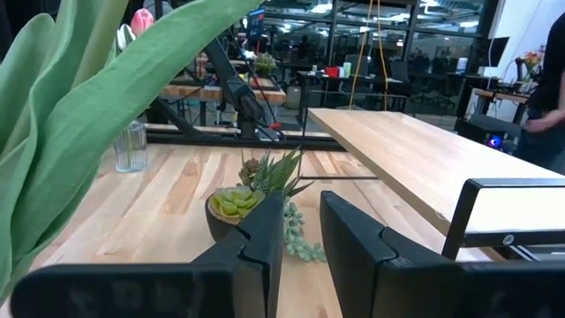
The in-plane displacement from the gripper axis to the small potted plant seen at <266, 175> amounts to 1.2 inches left and 3.7 inches down.
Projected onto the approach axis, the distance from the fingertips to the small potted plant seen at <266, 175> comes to 9.3 inches.
